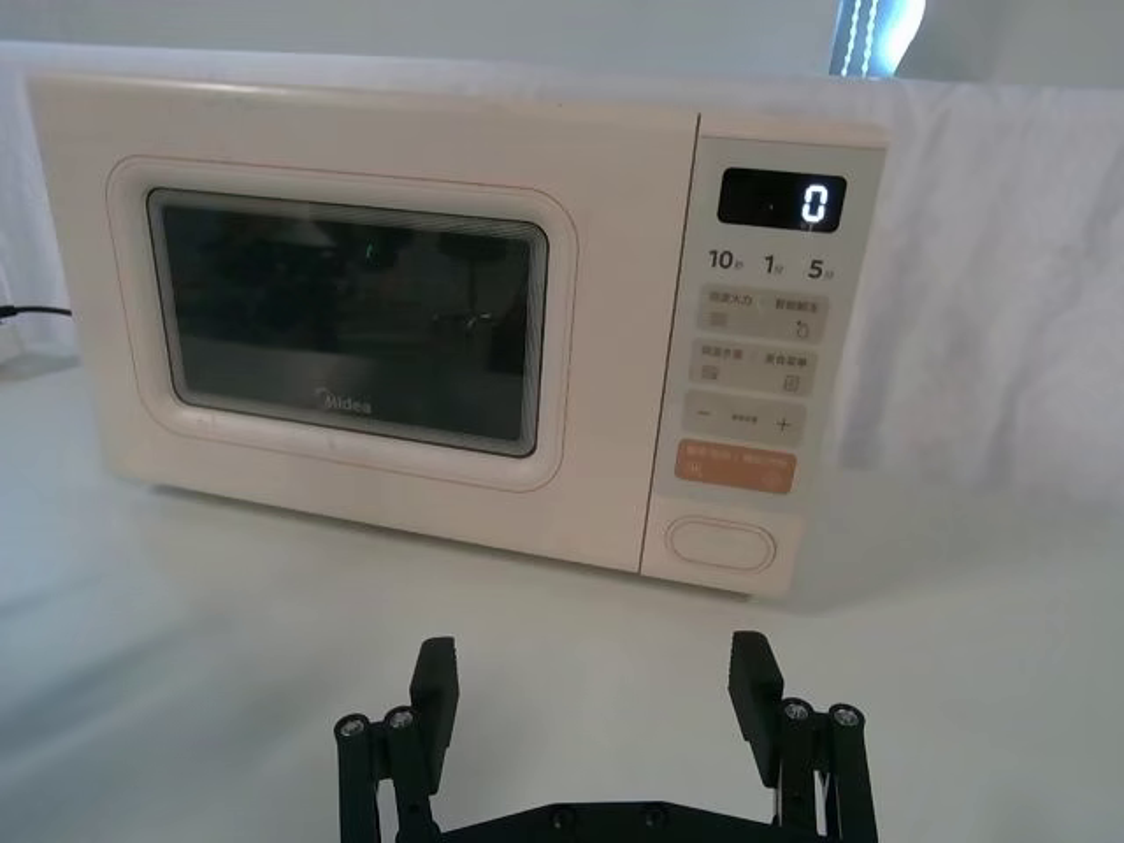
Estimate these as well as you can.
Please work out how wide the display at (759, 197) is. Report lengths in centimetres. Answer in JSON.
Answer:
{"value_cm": 2.2}
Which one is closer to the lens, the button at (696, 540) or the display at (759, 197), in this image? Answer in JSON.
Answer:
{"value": "display"}
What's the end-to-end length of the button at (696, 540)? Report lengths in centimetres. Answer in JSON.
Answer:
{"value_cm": 5.6}
